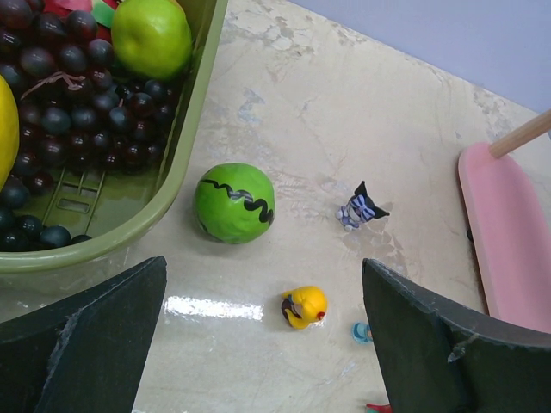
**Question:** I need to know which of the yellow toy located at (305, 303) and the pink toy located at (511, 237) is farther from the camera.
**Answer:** Farther: the pink toy

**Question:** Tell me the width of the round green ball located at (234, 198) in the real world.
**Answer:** Around 76 mm, I'd say.

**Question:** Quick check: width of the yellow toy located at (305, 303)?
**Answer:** Around 34 mm, I'd say.

